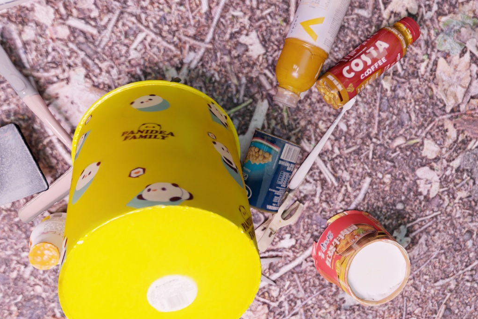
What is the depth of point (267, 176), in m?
0.60
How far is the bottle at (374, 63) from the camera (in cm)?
65.7
